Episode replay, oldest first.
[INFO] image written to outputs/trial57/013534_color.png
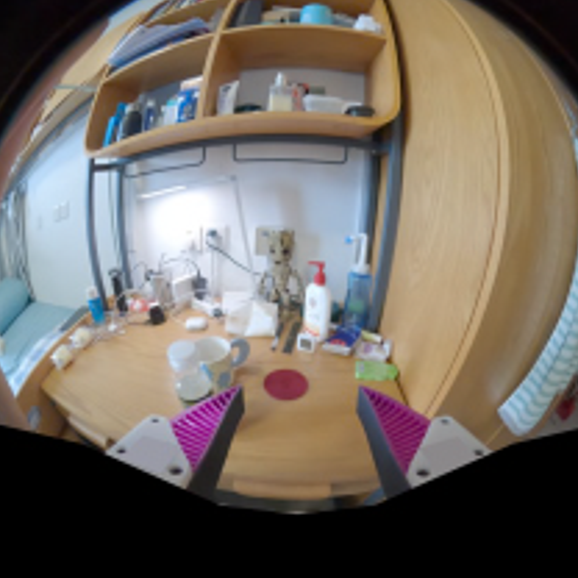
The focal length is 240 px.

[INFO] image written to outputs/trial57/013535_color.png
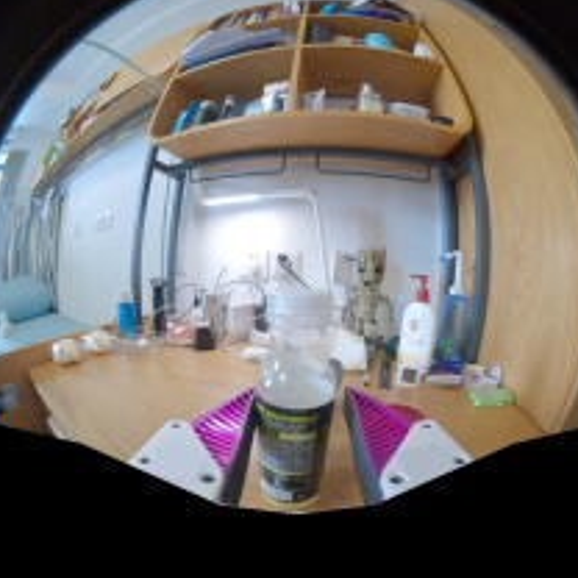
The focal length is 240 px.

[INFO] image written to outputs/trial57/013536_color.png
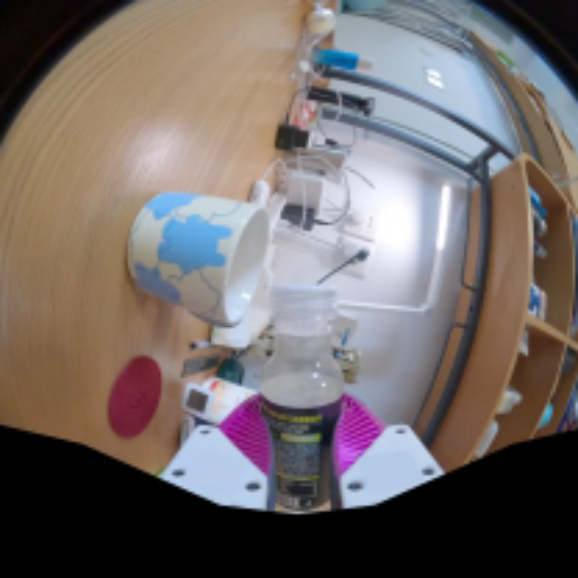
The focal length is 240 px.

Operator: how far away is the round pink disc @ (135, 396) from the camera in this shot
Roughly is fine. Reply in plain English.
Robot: The picture puts the round pink disc @ (135, 396) at a depth of 17 cm.
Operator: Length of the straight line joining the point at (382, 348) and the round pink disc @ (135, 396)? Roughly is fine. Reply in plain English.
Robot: The point at (382, 348) and the round pink disc @ (135, 396) sit about 54 cm from each other.
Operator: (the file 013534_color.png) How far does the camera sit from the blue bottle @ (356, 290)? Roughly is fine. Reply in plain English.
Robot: From the lens, the blue bottle @ (356, 290) is about 62 cm away.
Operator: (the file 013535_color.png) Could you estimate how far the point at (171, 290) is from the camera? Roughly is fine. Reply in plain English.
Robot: In camera coordinates, the point at (171, 290) has a depth of 76 cm.
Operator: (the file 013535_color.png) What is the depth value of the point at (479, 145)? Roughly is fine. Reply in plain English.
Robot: From the lens, the point at (479, 145) is about 36 cm away.
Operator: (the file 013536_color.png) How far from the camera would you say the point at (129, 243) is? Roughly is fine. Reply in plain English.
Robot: The distance between the camera and the point at (129, 243) comes out to 13 cm.
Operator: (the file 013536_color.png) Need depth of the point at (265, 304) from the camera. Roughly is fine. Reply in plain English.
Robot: Relative to the camera, the point at (265, 304) sits at a depth of 36 cm.
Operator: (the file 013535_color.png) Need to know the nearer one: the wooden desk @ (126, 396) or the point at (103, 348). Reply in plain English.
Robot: Weighing the wooden desk @ (126, 396) against the point at (103, 348) for camera distance, the nearer is the wooden desk @ (126, 396).
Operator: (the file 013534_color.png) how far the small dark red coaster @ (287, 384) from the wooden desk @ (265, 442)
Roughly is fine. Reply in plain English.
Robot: distance from the small dark red coaster @ (287, 384) to the wooden desk @ (265, 442) is roughly 14 cm
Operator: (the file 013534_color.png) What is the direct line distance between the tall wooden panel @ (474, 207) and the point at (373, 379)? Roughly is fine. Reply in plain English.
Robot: A string stretched from the tall wooden panel @ (474, 207) to the point at (373, 379) would measure 39 cm.
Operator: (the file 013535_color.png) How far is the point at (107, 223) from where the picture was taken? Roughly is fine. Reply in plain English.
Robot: From the lens, the point at (107, 223) is about 88 cm away.
